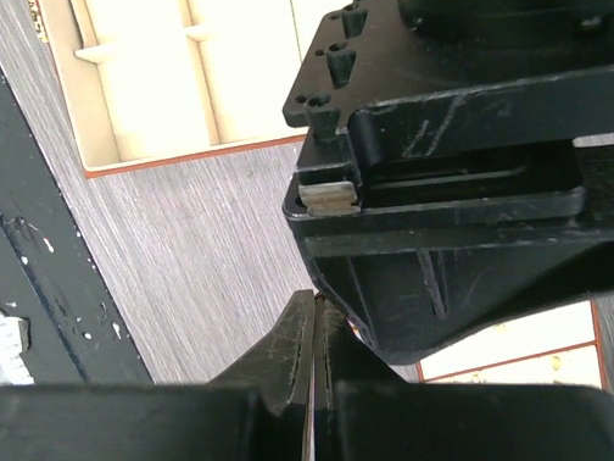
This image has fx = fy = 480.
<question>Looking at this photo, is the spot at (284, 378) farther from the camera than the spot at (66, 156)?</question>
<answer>No.</answer>
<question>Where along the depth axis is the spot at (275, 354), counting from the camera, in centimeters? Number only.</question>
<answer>9.3</answer>
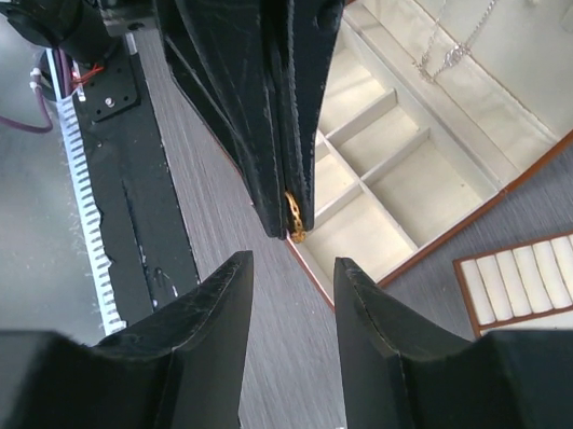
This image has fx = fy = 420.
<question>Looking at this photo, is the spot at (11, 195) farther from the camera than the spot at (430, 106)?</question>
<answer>Yes.</answer>
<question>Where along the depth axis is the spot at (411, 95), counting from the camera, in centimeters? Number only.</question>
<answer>36.6</answer>
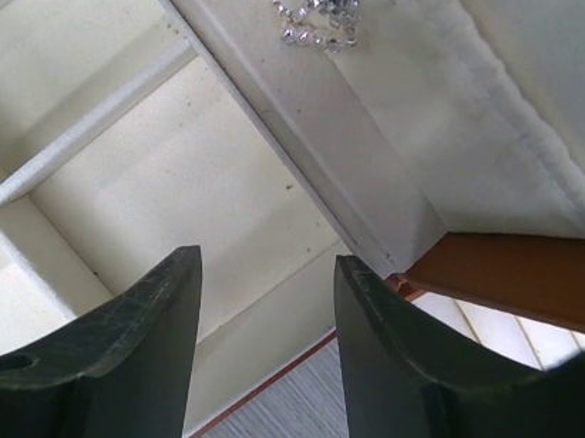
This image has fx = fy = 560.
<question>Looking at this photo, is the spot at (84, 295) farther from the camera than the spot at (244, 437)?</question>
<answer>No.</answer>
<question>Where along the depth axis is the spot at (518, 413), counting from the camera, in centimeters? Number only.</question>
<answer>4.6</answer>
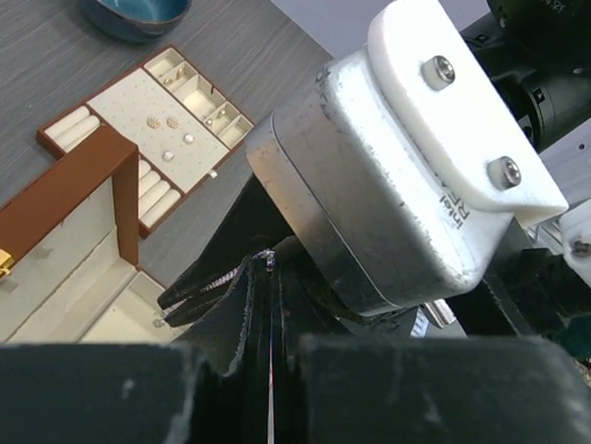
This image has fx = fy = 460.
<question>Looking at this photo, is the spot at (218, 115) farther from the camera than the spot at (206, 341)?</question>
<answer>Yes.</answer>
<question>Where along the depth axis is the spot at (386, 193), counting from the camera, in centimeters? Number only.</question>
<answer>6.8</answer>
